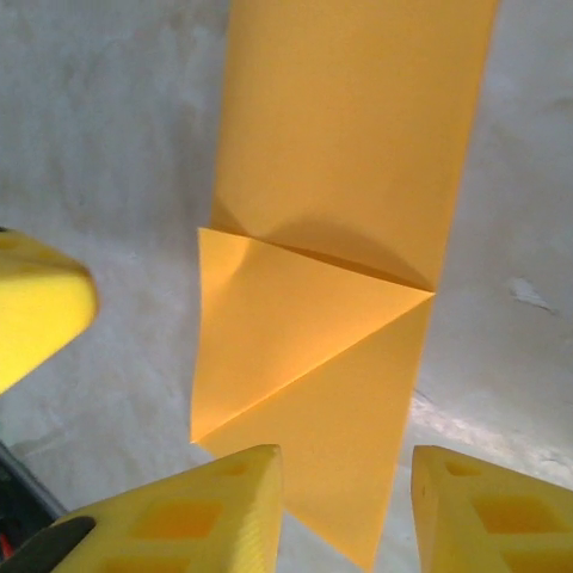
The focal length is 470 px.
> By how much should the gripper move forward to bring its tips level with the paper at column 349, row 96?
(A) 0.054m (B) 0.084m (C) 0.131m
(B) 0.084m
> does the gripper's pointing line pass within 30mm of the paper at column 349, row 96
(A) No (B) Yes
(A) No
